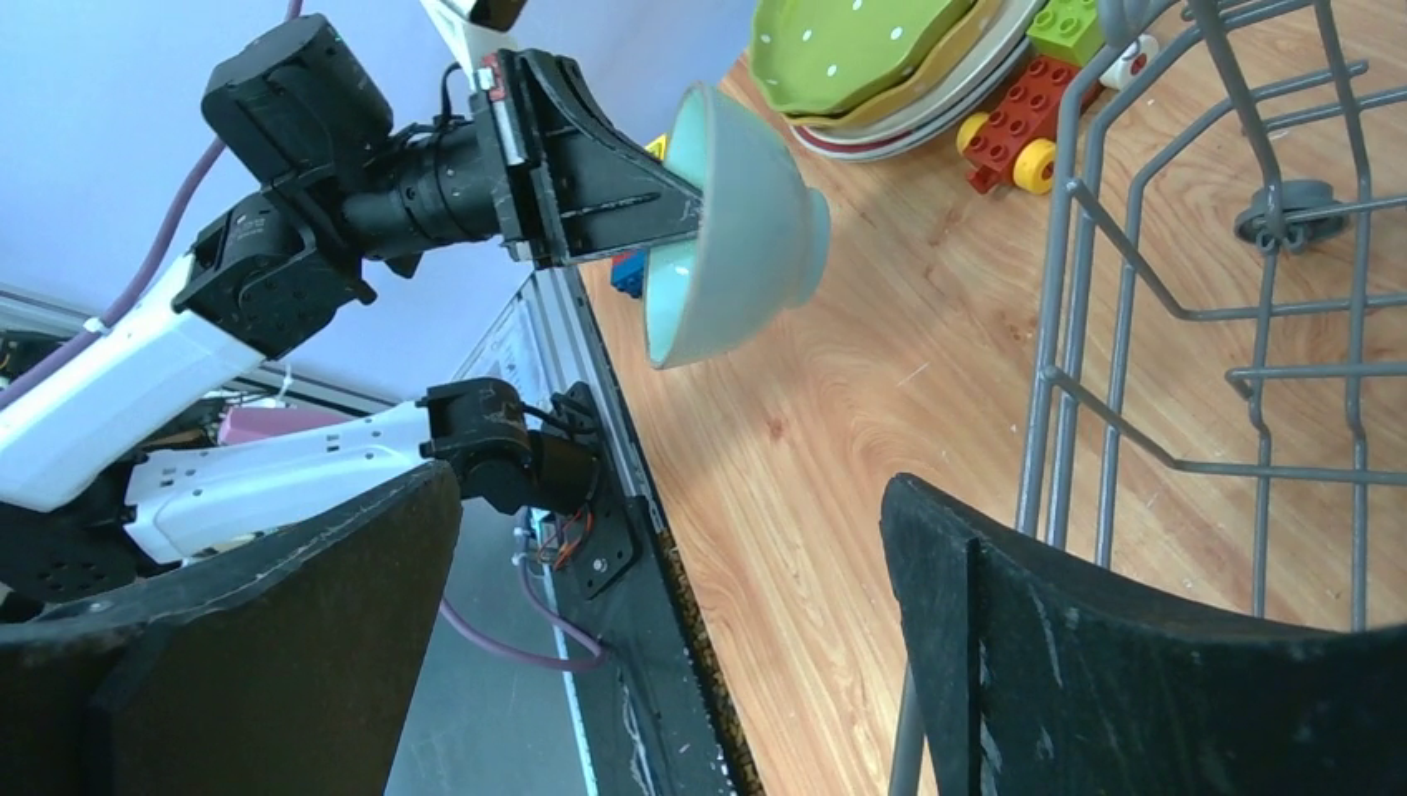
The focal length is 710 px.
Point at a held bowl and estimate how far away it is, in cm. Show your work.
Position in the image: (739, 232)
Endpoints: (721, 351), (761, 117)
Apparent span = sqrt((761 - 721)^2 + (351 - 117)^2) = 237 px
Real span ≈ 9.1 cm
Depth = focal length * real span / apparent span = 710 * 9.1 / 237 = 27.3 cm
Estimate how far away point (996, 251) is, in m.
0.405
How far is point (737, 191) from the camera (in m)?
0.252
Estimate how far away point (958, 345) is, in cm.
40.5
